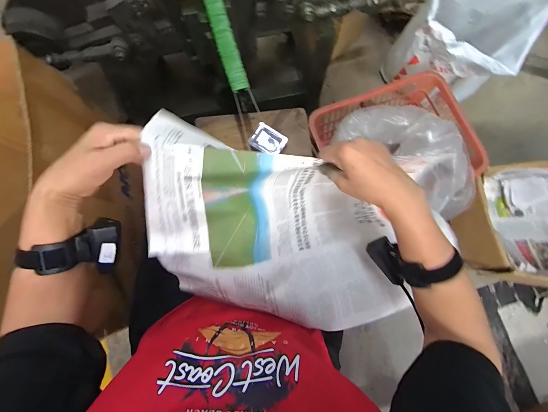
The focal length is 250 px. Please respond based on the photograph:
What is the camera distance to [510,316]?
1303 millimetres

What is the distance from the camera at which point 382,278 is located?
0.426m

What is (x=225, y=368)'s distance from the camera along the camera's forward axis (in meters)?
0.282

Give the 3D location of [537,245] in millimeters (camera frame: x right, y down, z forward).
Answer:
(1164, 173, 1108)

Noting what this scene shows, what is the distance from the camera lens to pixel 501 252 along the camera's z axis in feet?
2.707

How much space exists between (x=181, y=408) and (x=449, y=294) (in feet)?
1.009

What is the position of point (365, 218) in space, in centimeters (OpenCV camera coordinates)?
(17.9, 2.4, 49.0)

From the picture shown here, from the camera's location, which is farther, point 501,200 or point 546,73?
point 546,73

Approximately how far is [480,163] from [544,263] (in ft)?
1.883

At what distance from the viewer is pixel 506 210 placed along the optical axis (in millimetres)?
1031

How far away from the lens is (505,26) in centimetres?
90.4

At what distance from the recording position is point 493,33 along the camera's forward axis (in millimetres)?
946

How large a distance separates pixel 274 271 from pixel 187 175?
7.55 inches

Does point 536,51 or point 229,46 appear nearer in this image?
point 229,46

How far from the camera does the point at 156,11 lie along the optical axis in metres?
0.674

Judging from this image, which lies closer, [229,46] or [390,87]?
[229,46]

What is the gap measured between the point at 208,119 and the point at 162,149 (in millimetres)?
467

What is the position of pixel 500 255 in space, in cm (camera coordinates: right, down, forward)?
(74.7, 16.4, 83.0)

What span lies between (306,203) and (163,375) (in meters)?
0.304

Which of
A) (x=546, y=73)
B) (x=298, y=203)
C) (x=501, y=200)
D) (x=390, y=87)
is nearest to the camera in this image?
(x=298, y=203)

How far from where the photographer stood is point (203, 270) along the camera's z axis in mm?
370

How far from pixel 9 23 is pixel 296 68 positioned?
107.5 centimetres

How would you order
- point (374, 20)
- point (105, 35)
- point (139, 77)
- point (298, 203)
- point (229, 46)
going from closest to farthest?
1. point (298, 203)
2. point (229, 46)
3. point (105, 35)
4. point (139, 77)
5. point (374, 20)
